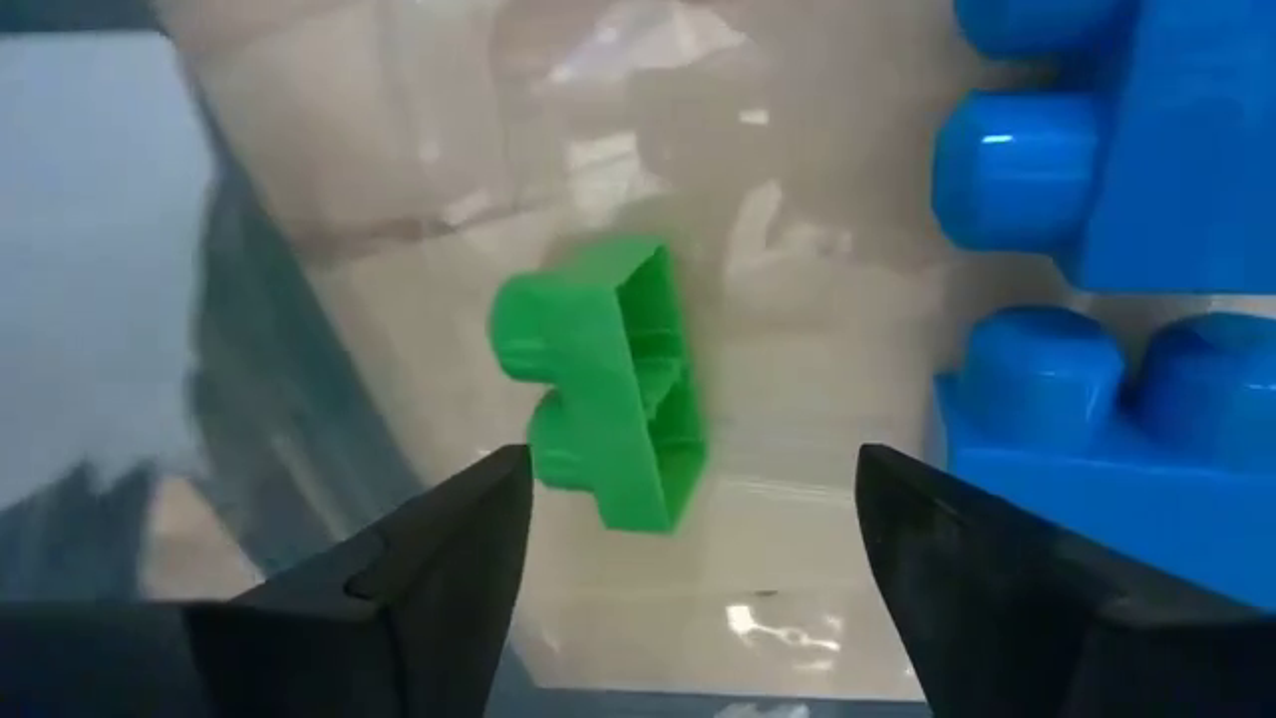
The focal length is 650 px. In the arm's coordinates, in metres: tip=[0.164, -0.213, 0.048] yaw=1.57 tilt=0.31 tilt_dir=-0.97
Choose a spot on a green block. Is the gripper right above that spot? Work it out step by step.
Green block: at (607, 389)
Going straight down, the gripper lands at: (746, 322)
Offset right in the picture: about -0.023 m
Offset up in the picture: about 0.002 m
Picture right, in the arm's axes = (cos(yaw), sin(yaw)) = (cos(1.57), sin(1.57)) = (0.001, 1.000)
Picture up, in the arm's axes = (-sin(yaw), cos(yaw)) = (-1.000, 0.001)
Move = offset right * picture right + offset up * picture up = -0.023 * (0.001, 1.000) + 0.002 * (-1.000, 0.001) = (-0.002, -0.023) m
Goal = tip + move = (0.164, -0.213) + (-0.002, -0.023) = (0.162, -0.236) m
Distance to move = sqrt((-0.002)^2 + (-0.023)^2) = 0.023 m
Lined up (within 0.02 m)? 0.023 >= 0.02, so no
